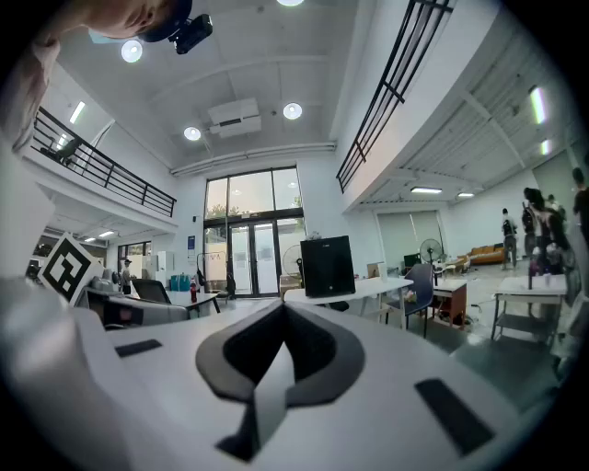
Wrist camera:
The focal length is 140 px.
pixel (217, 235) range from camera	4339 millimeters
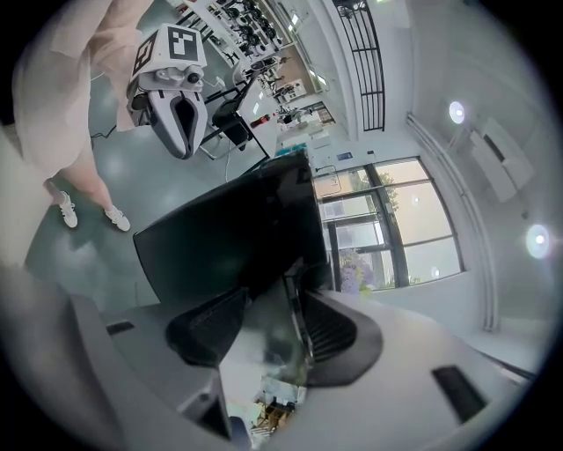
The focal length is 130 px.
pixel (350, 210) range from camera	3259 millimeters
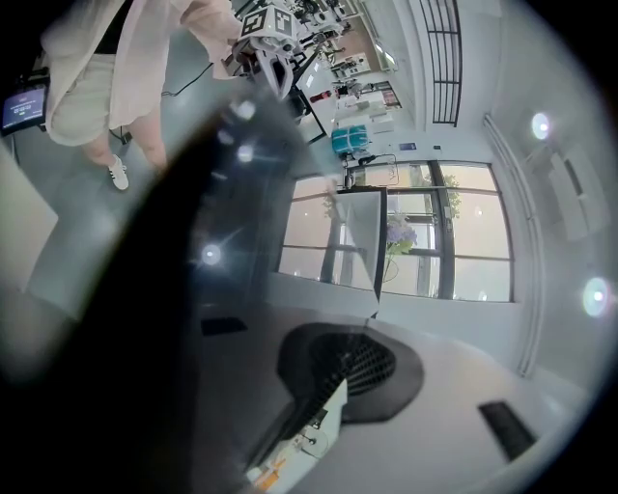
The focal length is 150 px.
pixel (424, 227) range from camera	2707 millimeters
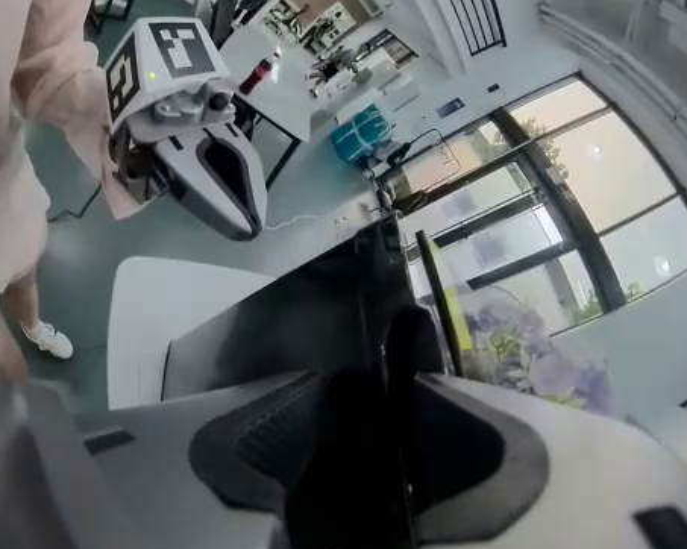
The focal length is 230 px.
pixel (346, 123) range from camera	3257 millimeters
